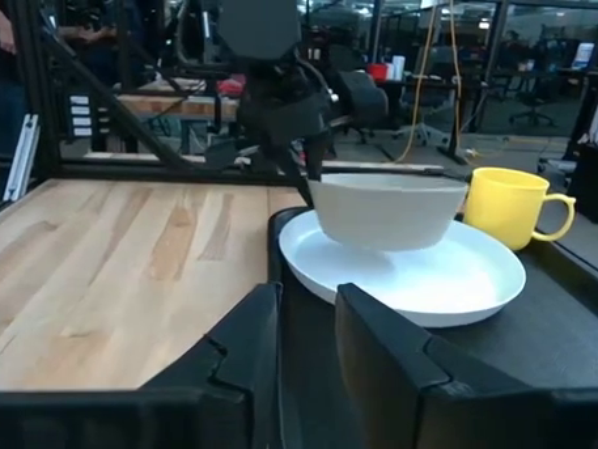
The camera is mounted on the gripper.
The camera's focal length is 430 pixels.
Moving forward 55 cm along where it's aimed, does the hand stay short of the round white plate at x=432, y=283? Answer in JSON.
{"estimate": false}

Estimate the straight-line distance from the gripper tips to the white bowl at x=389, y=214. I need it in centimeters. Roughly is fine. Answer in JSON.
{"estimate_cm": 28}

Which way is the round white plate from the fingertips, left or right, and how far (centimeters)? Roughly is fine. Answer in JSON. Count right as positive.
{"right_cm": 15}

